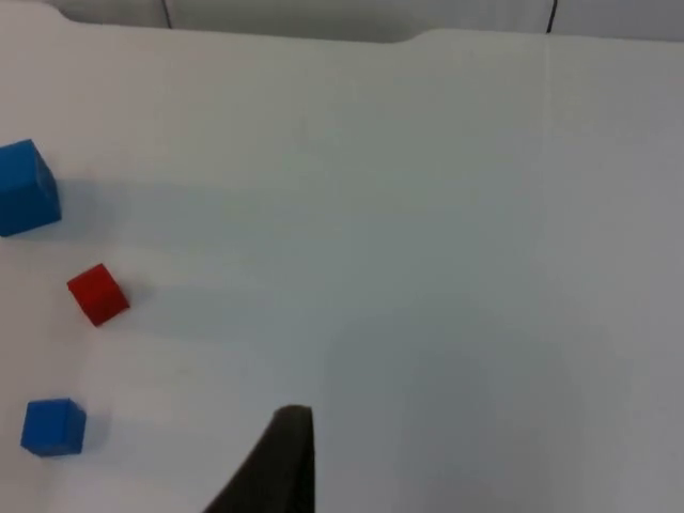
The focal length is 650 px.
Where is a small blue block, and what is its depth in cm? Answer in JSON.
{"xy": [29, 200], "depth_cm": 51.9}
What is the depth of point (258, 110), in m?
0.61
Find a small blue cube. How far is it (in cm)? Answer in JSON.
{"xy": [56, 421], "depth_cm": 42.3}
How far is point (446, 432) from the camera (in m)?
0.44
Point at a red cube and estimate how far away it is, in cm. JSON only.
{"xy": [100, 298], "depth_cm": 47.5}
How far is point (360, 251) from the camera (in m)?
0.52
